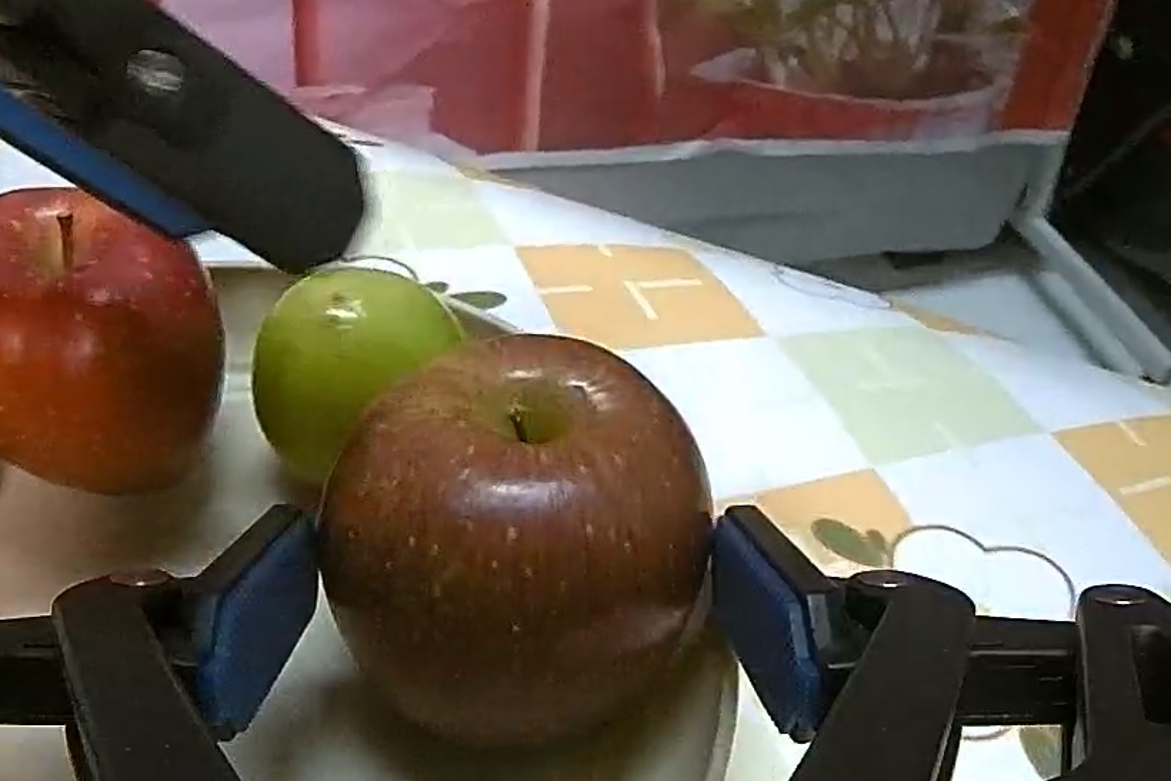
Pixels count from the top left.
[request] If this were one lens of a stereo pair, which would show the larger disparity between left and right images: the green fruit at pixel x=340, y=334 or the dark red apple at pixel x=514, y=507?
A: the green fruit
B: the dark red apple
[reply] B
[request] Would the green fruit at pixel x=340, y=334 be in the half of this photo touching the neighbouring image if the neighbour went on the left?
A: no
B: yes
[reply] B
